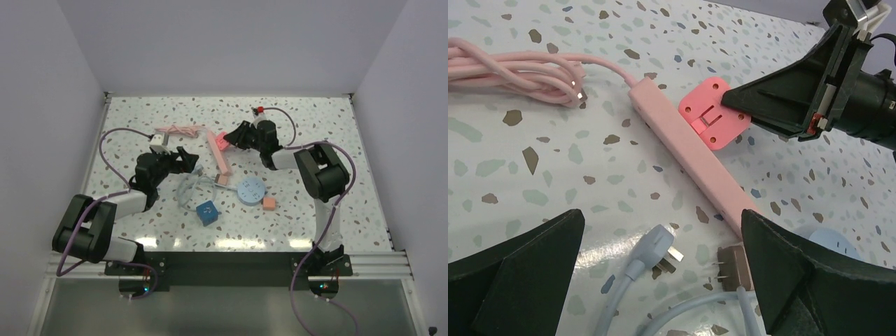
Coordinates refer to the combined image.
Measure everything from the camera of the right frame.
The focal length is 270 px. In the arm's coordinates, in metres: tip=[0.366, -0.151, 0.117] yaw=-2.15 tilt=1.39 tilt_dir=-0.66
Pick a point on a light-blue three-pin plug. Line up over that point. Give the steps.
Light-blue three-pin plug: at (656, 248)
Going straight down, the gripper lands at: (615, 256)
Gap right in the image ≈ 0.030 m
Gap up in the image ≈ 0.005 m
Image right, in the arm's axes = (cos(yaw), sin(yaw)) = (cos(-2.15), sin(-2.15)) = (-0.547, -0.837)
Image up, in the arm's axes = (-sin(yaw), cos(yaw)) = (0.837, -0.547)
Move = gap right · image right + gap up · image up = 0.030 · (-0.547, -0.837) + 0.005 · (0.837, -0.547) = (-0.012, -0.028) m
New position = tip + move = (0.366, -0.151) + (-0.012, -0.028) = (0.354, -0.179) m
Distance to move = √((-0.012)² + (-0.028)²) = 0.030 m
Lined up before moving (within 0.02 m)? 0.030 ≥ 0.02, so no
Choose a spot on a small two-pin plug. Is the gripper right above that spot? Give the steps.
Small two-pin plug: at (733, 266)
Going straight down, the gripper lands at: (615, 256)
Gap right in the image ≈ 0.108 m
Gap up in the image ≈ -0.003 m
Image right, in the arm's axes = (cos(yaw), sin(yaw)) = (cos(-2.15), sin(-2.15)) = (-0.547, -0.837)
Image up, in the arm's axes = (-sin(yaw), cos(yaw)) = (0.837, -0.547)
Move = gap right · image right + gap up · image up = 0.108 · (-0.547, -0.837) + (-0.003) · (0.837, -0.547) = (-0.062, -0.089) m
New position = tip + move = (0.366, -0.151) + (-0.062, -0.089) = (0.304, -0.240) m
Distance to move = √((-0.062)² + (-0.089)²) = 0.108 m
Lined up (within 0.02 m)? 0.108 ≥ 0.02, so no
